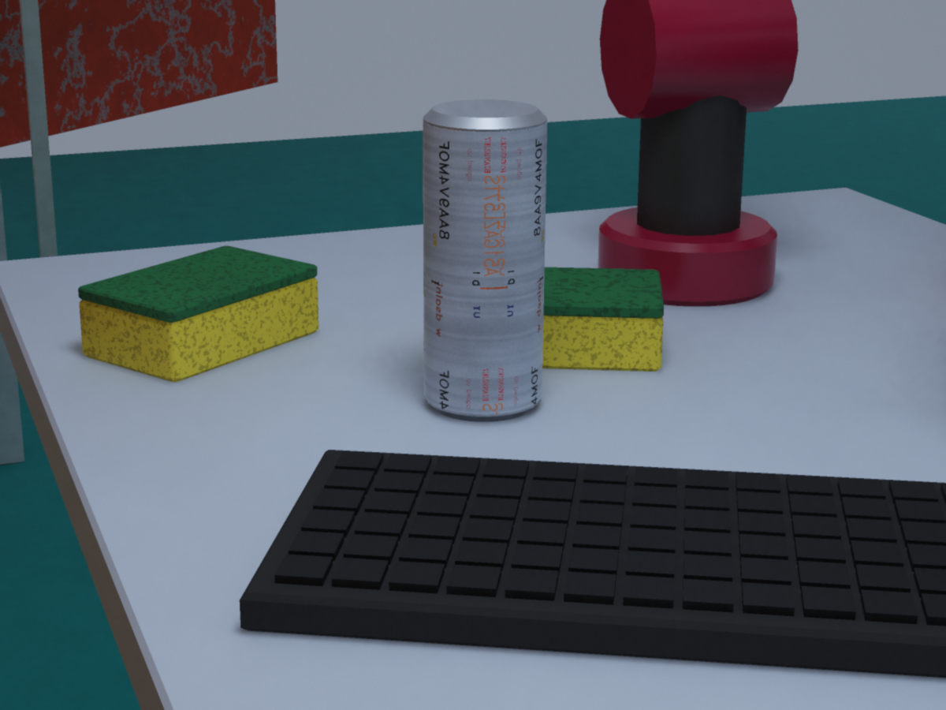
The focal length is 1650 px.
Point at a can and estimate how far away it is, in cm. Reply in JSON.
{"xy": [483, 257], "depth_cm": 69.6}
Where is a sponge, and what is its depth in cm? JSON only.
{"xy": [198, 312], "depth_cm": 77.1}
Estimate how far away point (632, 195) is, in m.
4.481
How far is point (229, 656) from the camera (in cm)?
52.4
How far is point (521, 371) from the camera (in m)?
0.719
